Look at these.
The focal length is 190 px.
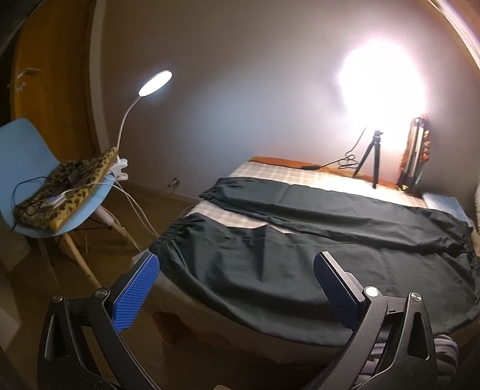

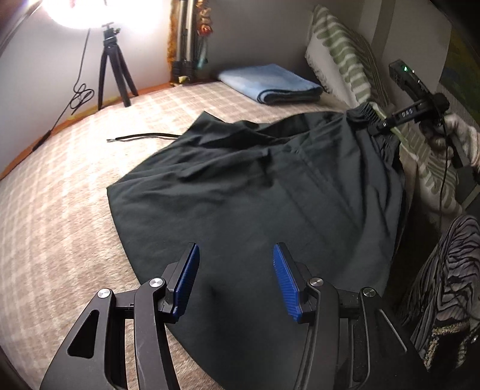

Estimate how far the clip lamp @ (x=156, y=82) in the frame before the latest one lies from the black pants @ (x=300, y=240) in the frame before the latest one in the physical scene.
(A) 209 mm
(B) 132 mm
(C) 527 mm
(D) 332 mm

C

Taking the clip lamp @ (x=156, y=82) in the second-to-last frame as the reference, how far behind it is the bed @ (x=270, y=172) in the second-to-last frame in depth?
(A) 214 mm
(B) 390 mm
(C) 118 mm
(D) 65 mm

A

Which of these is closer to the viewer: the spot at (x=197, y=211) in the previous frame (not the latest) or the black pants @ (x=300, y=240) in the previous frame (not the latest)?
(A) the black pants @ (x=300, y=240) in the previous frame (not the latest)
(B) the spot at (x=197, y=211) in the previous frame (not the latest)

A

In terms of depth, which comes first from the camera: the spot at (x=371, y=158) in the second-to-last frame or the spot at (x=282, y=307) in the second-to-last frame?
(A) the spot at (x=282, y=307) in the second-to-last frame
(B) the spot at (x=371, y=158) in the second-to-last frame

A

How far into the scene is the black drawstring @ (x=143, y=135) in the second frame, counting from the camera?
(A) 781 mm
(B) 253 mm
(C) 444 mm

B

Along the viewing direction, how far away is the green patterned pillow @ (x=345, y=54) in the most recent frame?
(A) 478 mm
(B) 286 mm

A

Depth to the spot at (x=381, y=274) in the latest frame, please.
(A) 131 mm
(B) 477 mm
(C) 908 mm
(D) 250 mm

A

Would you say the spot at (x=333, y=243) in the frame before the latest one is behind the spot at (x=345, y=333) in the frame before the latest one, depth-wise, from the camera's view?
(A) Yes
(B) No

A

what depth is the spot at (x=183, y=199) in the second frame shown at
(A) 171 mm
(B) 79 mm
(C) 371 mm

A

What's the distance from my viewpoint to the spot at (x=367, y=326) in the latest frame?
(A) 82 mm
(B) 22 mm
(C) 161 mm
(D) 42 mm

D

